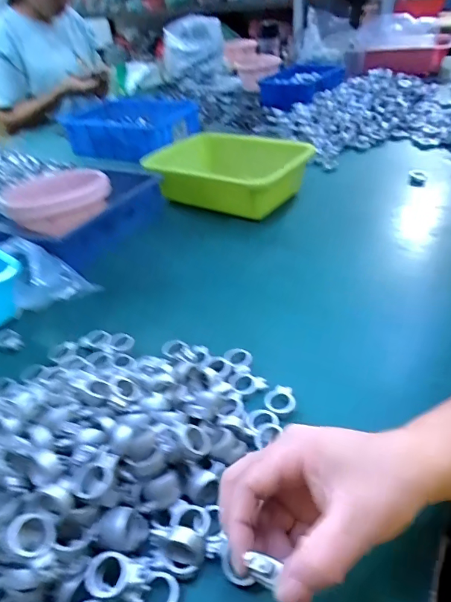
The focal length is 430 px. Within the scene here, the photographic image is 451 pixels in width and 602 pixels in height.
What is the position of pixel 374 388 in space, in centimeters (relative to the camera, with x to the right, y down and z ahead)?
(18.1, 10.6, 52.2)

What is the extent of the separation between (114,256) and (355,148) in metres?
0.558

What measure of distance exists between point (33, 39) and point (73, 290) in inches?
46.34

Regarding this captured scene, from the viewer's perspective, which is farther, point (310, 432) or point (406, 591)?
point (406, 591)

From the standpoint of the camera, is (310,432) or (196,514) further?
(196,514)

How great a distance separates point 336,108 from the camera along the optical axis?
37.22 inches

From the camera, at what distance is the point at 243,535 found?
0.730ft

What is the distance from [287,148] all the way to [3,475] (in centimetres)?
67.4

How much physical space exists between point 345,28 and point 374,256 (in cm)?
90.5

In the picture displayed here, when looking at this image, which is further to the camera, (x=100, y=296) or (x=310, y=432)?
(x=100, y=296)

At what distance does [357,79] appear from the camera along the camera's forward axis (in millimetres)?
997

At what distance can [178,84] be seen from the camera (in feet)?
5.210

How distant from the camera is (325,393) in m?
0.556

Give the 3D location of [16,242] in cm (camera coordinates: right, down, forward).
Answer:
(-27.1, -7.6, 56.0)

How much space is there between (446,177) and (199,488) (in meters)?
0.663

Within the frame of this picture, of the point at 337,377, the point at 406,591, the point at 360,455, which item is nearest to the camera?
the point at 360,455

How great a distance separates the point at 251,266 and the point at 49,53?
1.202 metres

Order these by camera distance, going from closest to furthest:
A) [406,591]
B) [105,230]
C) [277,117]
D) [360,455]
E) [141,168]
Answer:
[360,455] < [406,591] < [105,230] < [141,168] < [277,117]

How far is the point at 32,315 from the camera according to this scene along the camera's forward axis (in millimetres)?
562

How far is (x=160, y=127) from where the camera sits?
1.026 meters

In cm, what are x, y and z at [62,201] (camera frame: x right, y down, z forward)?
(-22.4, -13.6, 59.2)

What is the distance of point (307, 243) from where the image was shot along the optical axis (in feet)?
2.148

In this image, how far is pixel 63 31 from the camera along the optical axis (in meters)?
1.395
